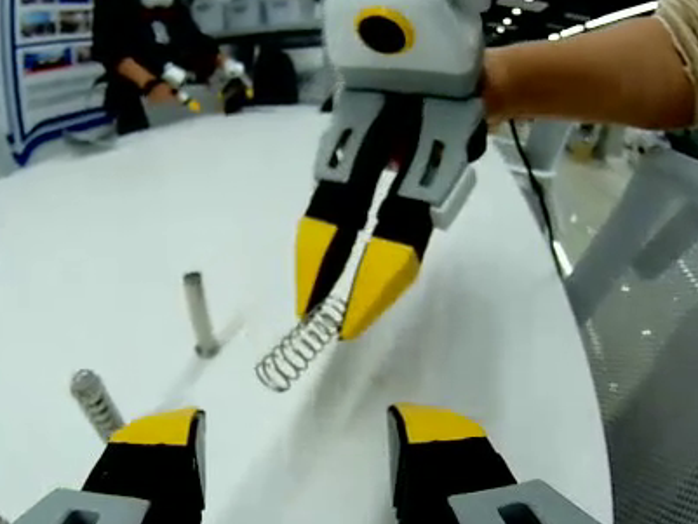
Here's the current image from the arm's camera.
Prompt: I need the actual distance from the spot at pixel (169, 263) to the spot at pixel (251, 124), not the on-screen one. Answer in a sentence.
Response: The spot at pixel (169, 263) and the spot at pixel (251, 124) sit about 93.1 cm from each other.

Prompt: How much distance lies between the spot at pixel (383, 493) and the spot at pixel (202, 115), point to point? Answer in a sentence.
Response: Taking depth into account, the spot at pixel (383, 493) and the spot at pixel (202, 115) are 159.1 cm apart.

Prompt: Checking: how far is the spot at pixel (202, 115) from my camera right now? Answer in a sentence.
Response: The distance between the camera and the spot at pixel (202, 115) comes out to 140.8 cm.

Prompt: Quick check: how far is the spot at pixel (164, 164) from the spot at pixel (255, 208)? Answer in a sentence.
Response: The distance of the spot at pixel (164, 164) from the spot at pixel (255, 208) is about 34.6 cm.

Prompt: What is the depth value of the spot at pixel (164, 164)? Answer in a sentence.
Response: The distance between the camera and the spot at pixel (164, 164) comes out to 65.2 cm.

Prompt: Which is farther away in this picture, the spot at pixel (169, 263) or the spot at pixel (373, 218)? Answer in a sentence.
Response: Out of the spot at pixel (169, 263) and the spot at pixel (373, 218), the one further from the camera is the spot at pixel (373, 218).

